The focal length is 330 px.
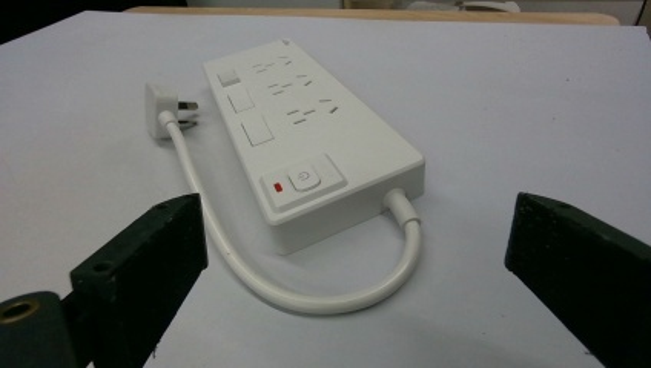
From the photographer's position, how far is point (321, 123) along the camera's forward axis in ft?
0.667

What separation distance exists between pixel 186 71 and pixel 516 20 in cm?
37.1

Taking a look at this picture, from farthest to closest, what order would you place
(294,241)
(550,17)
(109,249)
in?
1. (550,17)
2. (294,241)
3. (109,249)

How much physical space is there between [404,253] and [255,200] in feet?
0.305

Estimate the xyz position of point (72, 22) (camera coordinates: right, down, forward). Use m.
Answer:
(-0.435, -0.279, 0.571)

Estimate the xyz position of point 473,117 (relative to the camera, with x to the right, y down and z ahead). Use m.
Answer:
(0.103, -0.046, 0.230)

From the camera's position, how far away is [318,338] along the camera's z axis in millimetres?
136

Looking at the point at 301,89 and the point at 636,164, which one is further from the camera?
the point at 301,89

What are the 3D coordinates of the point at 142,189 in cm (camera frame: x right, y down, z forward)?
(-12.0, 0.4, 21.8)

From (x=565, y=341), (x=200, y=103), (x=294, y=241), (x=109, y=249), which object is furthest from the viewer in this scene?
(x=200, y=103)

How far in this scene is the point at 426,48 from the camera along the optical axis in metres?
0.317

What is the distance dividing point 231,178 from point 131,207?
63 mm

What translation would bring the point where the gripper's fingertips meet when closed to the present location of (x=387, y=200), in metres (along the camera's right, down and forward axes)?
(0.023, 0.002, 0.059)

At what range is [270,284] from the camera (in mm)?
149

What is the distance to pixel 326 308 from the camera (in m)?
0.140

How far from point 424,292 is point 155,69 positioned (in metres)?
0.364

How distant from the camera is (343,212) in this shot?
16.6cm

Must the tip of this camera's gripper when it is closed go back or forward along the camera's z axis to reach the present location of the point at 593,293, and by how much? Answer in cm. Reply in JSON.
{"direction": "back", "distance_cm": 4.1}

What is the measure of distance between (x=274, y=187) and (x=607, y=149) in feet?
0.623

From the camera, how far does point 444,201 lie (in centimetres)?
17.9

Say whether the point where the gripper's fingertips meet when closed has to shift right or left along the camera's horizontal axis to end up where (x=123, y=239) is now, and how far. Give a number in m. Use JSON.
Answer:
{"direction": "left", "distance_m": 0.050}

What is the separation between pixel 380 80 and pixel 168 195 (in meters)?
0.189

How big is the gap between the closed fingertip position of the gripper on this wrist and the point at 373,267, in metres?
0.057

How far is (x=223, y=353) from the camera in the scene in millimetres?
136

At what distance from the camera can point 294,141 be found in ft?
0.634

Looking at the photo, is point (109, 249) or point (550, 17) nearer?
point (109, 249)

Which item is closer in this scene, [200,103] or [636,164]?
[636,164]
